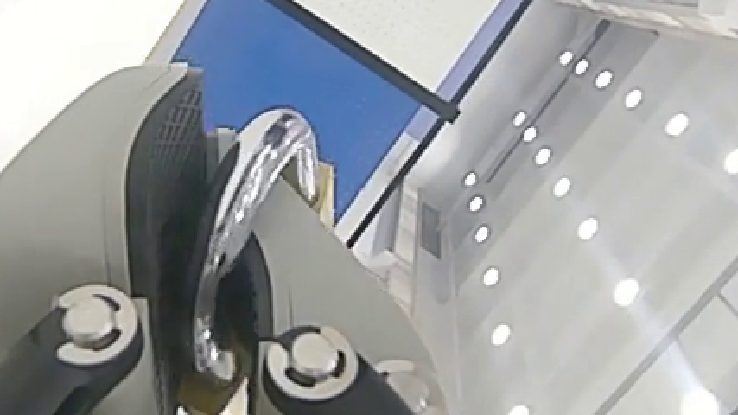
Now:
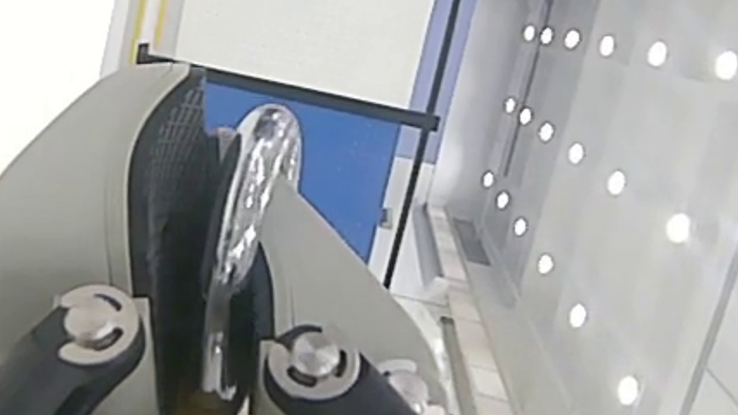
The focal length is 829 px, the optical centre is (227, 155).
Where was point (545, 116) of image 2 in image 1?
[548, 141]
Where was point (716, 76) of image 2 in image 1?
[722, 167]
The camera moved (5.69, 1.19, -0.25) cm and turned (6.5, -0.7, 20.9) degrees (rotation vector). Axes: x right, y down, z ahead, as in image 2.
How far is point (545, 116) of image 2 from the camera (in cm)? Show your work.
In image 1: (548, 141)
Lens distortion: small
Without the rotation = (548, 141) rotated by (-6.5, 0.7, -20.9) degrees = (549, 117)
Parallax in x = 549 - 545 = 4 px, too small to triangulate
Depth ≈ 1002.7 cm
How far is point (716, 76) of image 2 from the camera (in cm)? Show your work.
In image 1: (722, 167)
Lens distortion: too large to triangulate
Depth ≈ 828.3 cm
